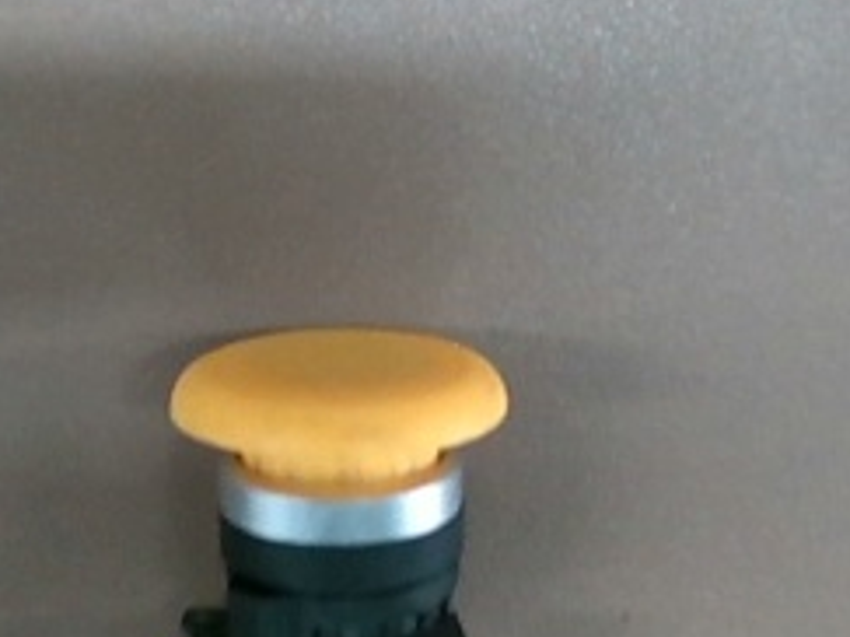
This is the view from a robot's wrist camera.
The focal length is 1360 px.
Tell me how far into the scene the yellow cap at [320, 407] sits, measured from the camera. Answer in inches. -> 6.1in.
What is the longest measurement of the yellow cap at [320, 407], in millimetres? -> 39mm.
